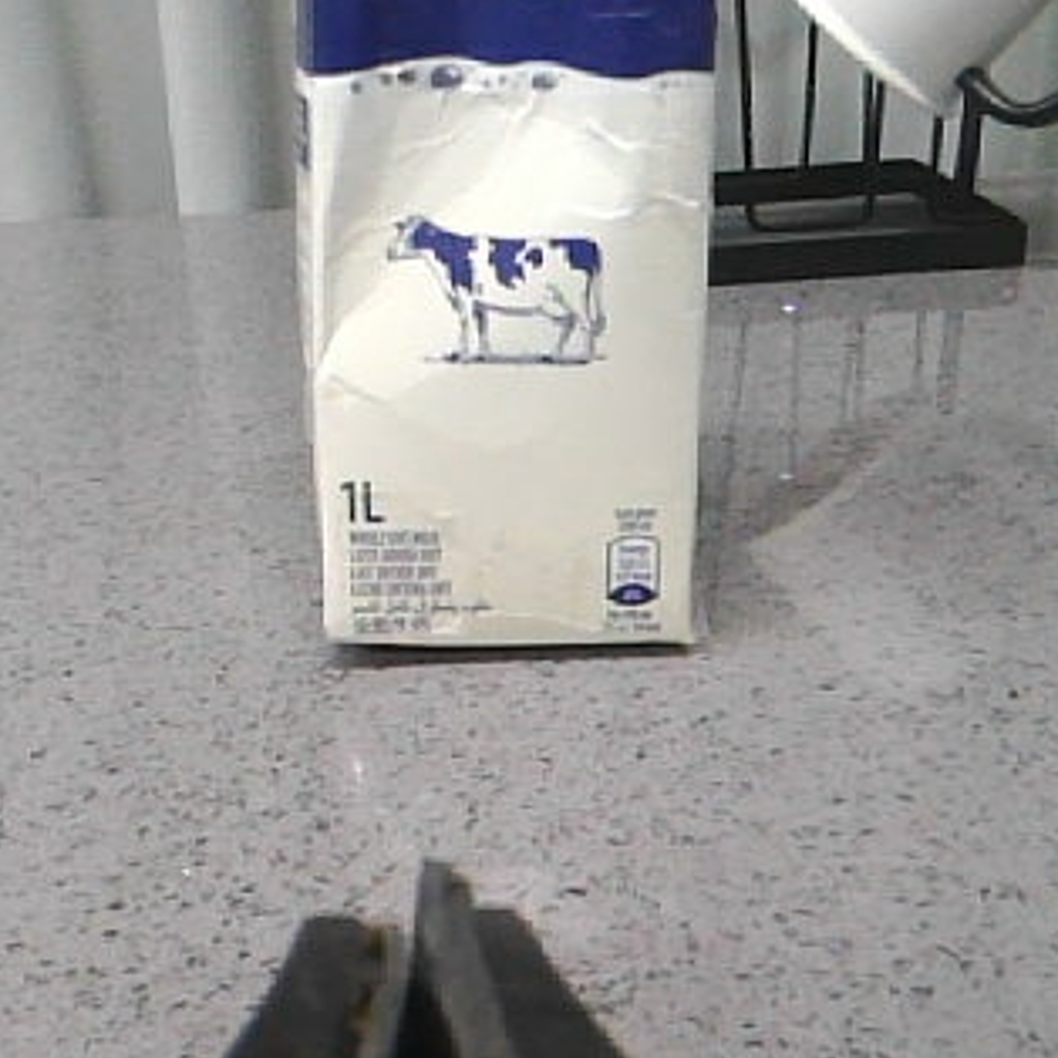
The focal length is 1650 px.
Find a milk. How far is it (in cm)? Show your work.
Position in the image: (507, 65)
Opposite edges: (300, 273), (701, 277)
Span in the image = sqrt((701 - 300)**2 + (277 - 273)**2) = 401 px
True span ~ 7.2 cm
Distance from the camera = focal length * true span / span in the image = 1650 * 7.2 / 401 = 29.6 cm
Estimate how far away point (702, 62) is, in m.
0.279
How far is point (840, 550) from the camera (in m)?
0.373
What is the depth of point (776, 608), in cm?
34.8
